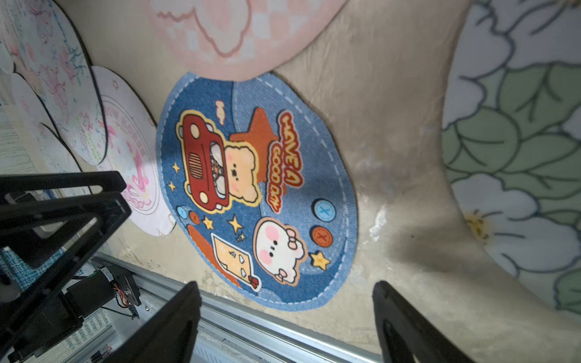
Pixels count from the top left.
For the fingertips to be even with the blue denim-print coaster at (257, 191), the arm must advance 2.5 in.
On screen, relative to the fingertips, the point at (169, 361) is lower.
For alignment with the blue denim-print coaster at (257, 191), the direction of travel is left.
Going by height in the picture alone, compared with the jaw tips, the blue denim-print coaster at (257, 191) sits higher.
